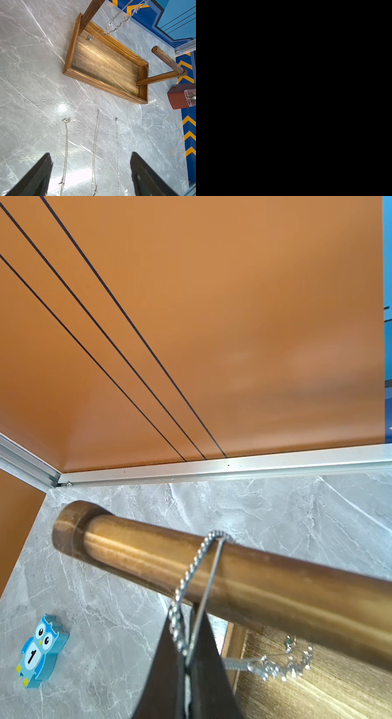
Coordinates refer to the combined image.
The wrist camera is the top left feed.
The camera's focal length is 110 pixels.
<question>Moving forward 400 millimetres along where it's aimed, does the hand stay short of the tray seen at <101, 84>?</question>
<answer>No</answer>
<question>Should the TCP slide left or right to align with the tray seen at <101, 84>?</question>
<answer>Right</answer>
